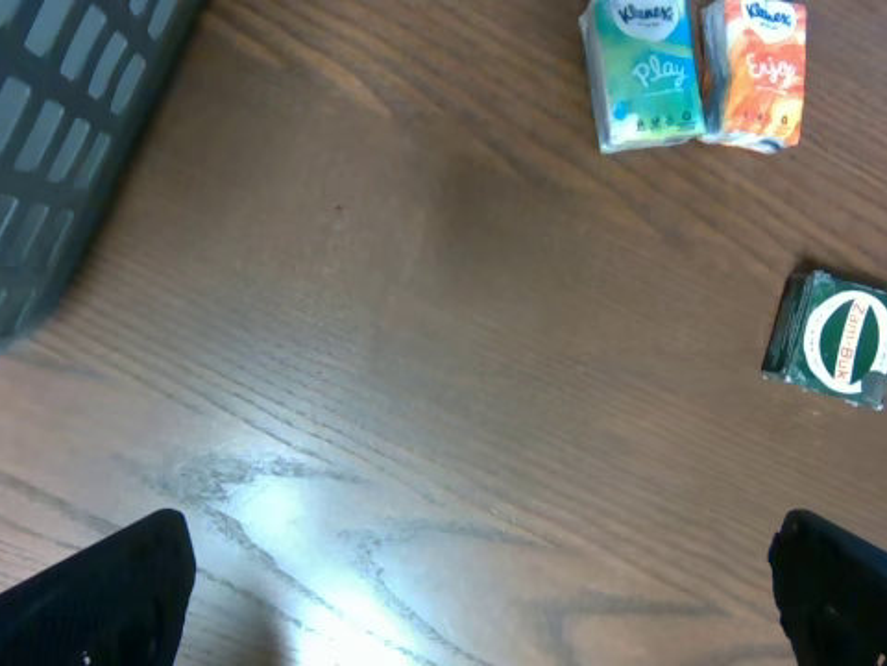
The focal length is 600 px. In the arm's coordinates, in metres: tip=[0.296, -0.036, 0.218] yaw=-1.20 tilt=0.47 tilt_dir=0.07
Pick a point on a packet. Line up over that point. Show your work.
Packet: pixel (640, 45)
Where the gripper would land: (413, 392)
Gap right in the image ~ 0.111 m
Gap up in the image ~ 0.177 m
Image right, in the arm's axes = (cos(yaw), sin(yaw)) = (cos(-1.20), sin(-1.20)) = (0.362, -0.932)
Image up, in the arm's axes = (-sin(yaw), cos(yaw)) = (0.932, 0.362)
Move = gap right * image right + gap up * image up = 0.111 * (0.362, -0.932) + 0.177 * (0.932, 0.362) = (0.205, -0.039) m
New position = tip + move = (0.296, -0.036) + (0.205, -0.039) = (0.501, -0.075) m
Distance to move = sqrt(0.205**2 + (-0.039)**2) = 0.209 m
Lined up before moving (within 0.02 m)? 0.209 >= 0.02, so no
